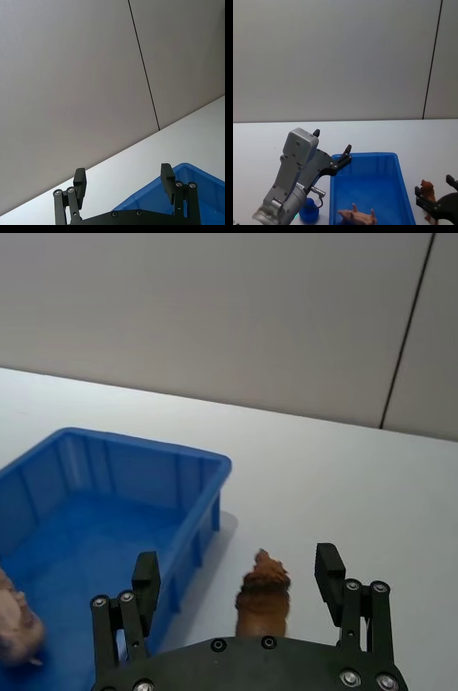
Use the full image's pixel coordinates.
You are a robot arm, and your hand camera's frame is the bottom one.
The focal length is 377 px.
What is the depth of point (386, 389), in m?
0.51
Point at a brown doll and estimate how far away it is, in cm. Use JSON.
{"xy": [263, 598], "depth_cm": 22.6}
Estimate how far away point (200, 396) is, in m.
0.61
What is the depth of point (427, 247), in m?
0.42
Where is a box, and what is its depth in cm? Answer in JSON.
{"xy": [153, 473], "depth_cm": 36.0}
